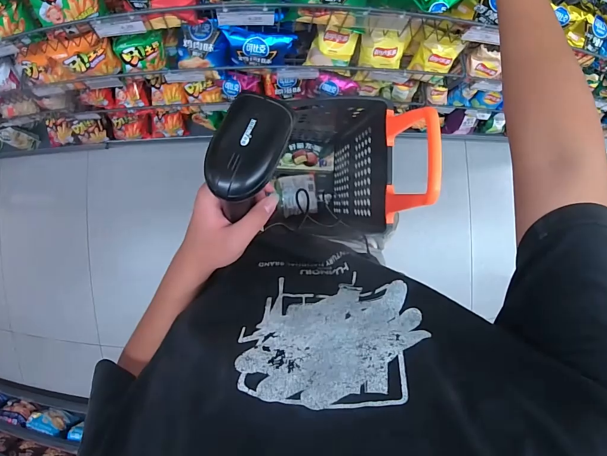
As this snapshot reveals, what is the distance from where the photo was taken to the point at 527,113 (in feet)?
0.930

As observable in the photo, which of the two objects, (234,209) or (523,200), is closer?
(523,200)

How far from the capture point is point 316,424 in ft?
0.747

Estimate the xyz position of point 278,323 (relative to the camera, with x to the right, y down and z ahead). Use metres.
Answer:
(-0.025, 0.093, 0.347)

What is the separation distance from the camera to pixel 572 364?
19.4 cm

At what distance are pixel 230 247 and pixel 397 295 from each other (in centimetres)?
17.8

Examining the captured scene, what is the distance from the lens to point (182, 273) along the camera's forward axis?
1.270ft

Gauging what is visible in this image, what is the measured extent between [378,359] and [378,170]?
0.786 metres

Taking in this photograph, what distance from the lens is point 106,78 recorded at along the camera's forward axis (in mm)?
743

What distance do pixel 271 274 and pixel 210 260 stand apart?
0.260 ft

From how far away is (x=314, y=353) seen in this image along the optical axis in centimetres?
30.8

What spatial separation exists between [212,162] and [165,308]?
19.1 cm

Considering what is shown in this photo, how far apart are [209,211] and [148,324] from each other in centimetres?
16.9

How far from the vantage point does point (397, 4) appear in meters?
0.531

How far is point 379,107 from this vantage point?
3.223 feet

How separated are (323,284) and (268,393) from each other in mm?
171

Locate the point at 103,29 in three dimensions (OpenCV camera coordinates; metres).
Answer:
(-0.374, -0.341, 0.520)

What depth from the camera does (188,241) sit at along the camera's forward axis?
1.284 feet

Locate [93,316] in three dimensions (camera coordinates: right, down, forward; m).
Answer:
(-0.907, 0.403, 1.365)
